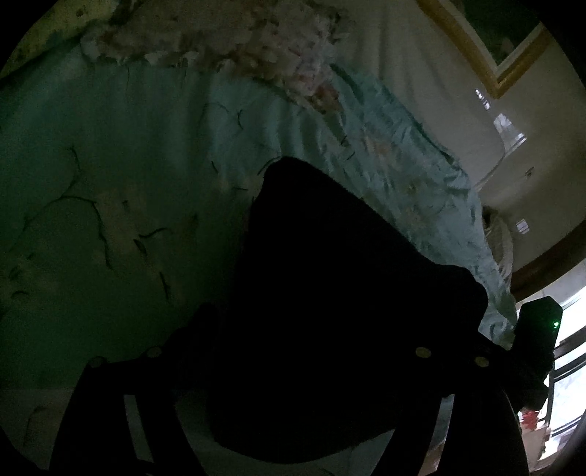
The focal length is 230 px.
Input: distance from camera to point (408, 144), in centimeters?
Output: about 48.1 centimeters
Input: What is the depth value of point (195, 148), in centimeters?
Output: about 17.6 centimeters
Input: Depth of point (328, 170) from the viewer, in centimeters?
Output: about 25.9 centimeters
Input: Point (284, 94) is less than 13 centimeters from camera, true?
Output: no
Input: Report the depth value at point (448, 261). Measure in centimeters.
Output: about 32.0 centimeters
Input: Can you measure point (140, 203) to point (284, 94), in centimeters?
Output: about 27.8 centimeters
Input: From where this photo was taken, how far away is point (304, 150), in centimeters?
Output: about 25.4 centimeters
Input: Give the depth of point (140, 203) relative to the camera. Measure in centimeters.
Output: about 13.2 centimeters
